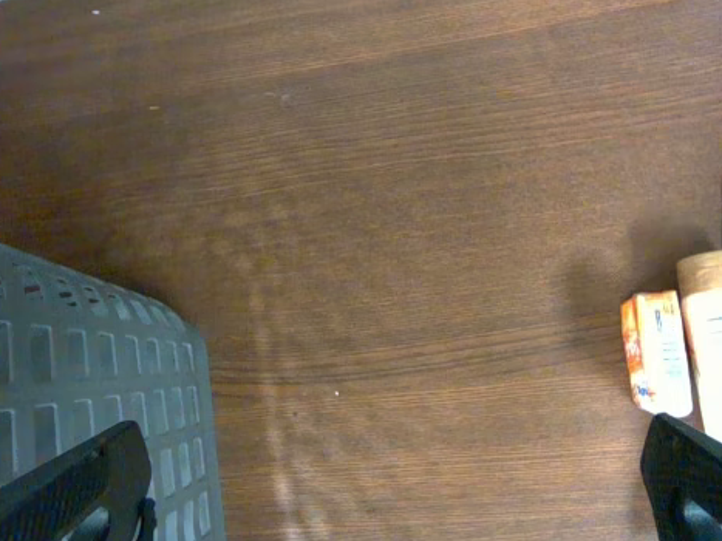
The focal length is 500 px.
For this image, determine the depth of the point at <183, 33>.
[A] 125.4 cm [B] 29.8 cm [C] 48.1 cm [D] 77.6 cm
C
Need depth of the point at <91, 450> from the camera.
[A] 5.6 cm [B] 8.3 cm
B
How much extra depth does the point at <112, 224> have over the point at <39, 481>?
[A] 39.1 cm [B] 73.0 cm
A
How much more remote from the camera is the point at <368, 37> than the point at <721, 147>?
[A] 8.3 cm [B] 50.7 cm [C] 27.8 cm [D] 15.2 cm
A
